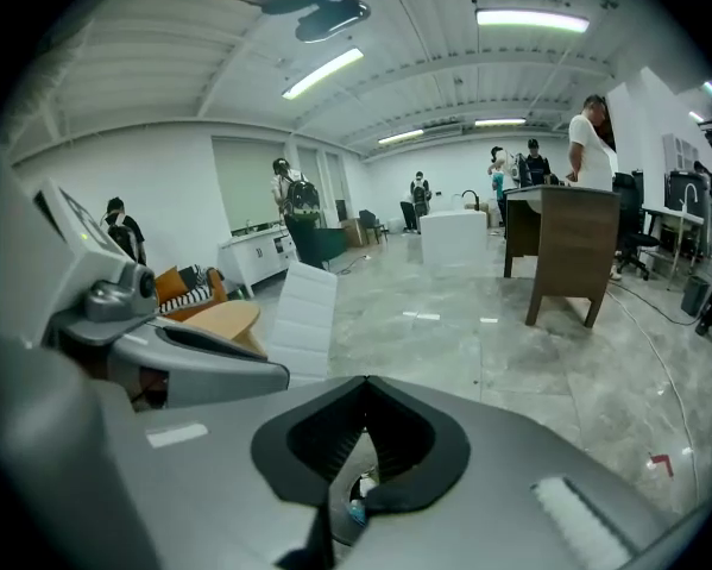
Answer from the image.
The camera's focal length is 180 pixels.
Input: Say the depth of point (x=486, y=144). Round it.
Output: The camera is 3.2 meters from point (x=486, y=144).
Input: What's nearer the camera in this picture, point (x=489, y=145) or point (x=504, y=275)?
Output: Point (x=504, y=275) is the nearer one.
Input: Is point (x=226, y=168) nearer the camera than point (x=342, y=251) is? (yes/no)
Output: yes
Input: How far is point (x=486, y=144) to point (x=504, y=275)? Round it.
Output: 4.5 meters
Input: What's the depth of point (x=335, y=270) in this frame? Round it.
Output: Its depth is about 2.6 meters.
